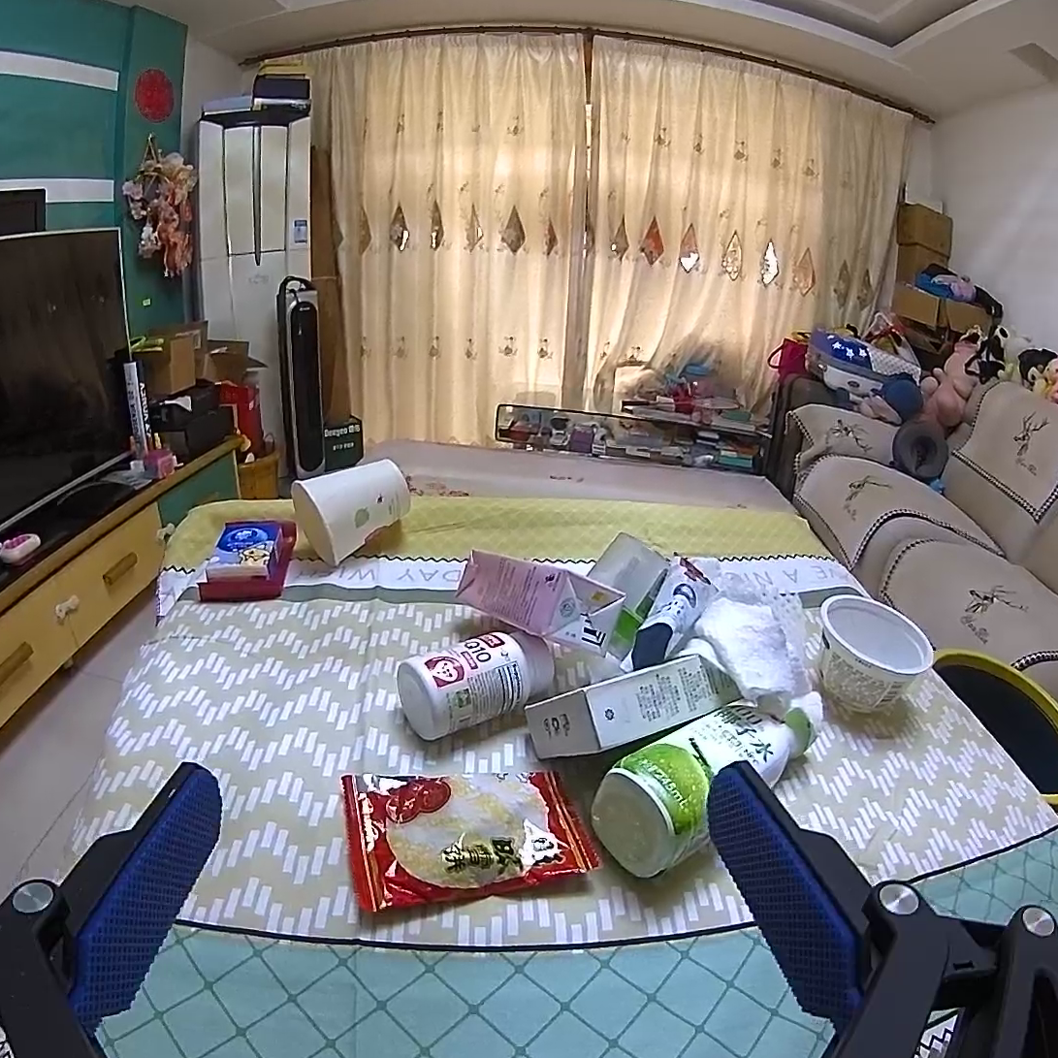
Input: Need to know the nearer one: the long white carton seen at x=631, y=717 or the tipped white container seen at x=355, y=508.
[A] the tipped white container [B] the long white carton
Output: B
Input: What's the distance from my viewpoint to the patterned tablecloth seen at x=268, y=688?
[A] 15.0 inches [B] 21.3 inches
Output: A
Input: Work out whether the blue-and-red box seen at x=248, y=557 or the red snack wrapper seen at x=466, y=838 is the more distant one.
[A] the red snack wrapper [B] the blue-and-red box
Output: B
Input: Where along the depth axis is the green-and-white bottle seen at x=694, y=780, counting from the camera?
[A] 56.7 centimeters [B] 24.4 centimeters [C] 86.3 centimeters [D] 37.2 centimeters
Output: B
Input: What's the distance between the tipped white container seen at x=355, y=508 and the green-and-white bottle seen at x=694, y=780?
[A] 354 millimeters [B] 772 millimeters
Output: A
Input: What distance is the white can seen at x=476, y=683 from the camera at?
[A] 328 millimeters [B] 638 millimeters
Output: A
